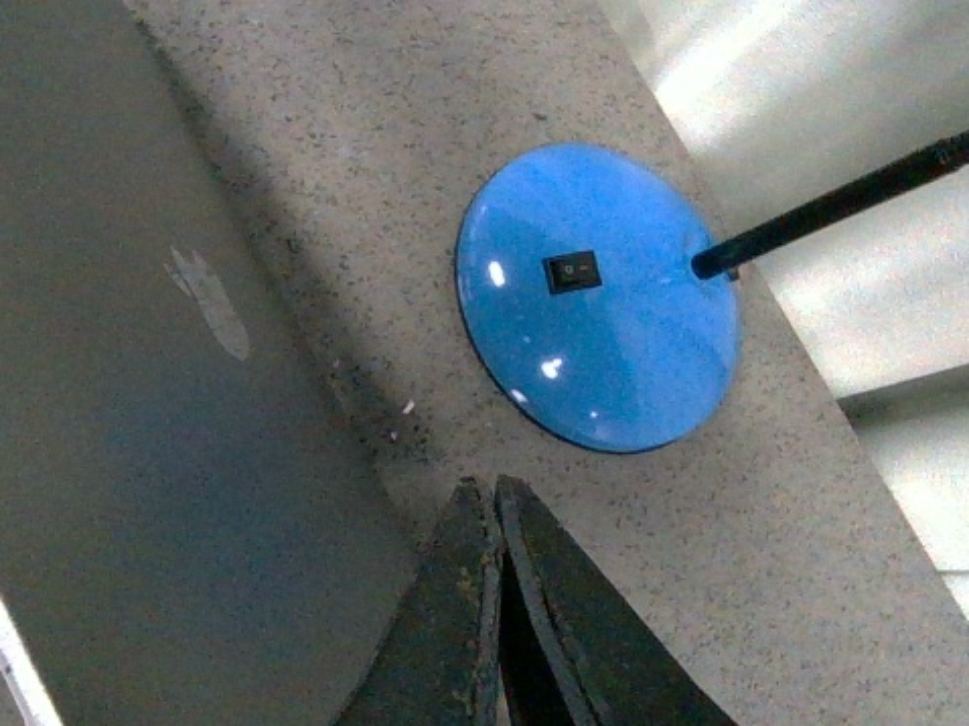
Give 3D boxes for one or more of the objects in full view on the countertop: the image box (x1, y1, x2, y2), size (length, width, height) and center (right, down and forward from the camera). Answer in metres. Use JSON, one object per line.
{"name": "blue round disc", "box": [456, 144, 738, 452], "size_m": [0.132, 0.117, 0.035], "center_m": [0.048, -0.029, 0.340]}

